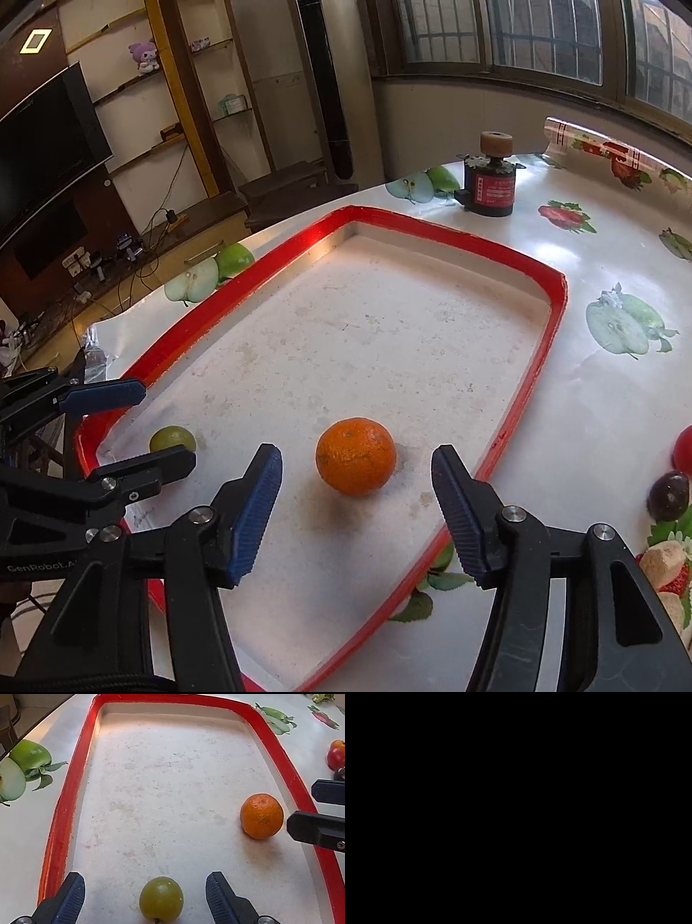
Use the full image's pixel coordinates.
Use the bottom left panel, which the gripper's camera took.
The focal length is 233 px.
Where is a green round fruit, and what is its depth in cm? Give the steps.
Location: (161, 899)
Edge pixels: (141, 911), (182, 890)
Apparent size = sqrt((182 - 141)^2 + (911 - 890)^2) = 46 px
Real size ≈ 2.6 cm
Depth = focal length * real size / apparent size = 233 * 2.6 / 46 = 13.2 cm
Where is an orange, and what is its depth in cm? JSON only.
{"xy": [261, 816], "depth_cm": 15.6}
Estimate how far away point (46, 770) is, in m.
0.214
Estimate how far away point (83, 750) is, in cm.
19.9
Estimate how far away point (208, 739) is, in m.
0.251
